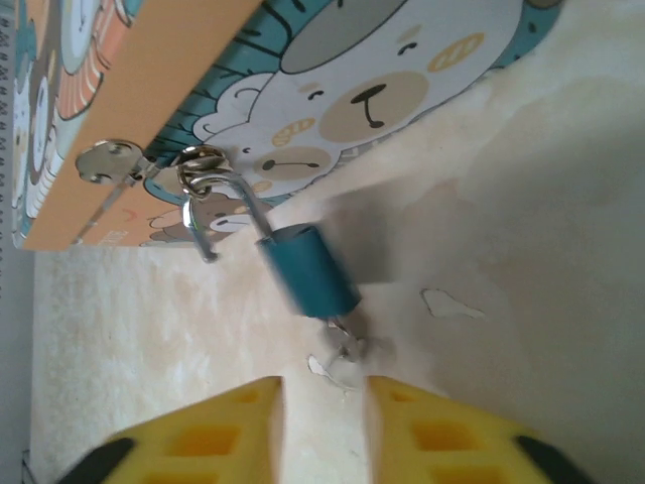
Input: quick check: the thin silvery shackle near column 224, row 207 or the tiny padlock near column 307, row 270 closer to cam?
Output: The tiny padlock.
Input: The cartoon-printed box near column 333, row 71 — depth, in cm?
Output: ~8.0cm.
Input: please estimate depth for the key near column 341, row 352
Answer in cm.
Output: ~12.0cm.
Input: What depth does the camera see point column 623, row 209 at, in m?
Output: ~0.072m.
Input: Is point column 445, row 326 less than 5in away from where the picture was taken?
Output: Yes.
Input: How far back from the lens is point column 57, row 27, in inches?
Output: ~3.7in.
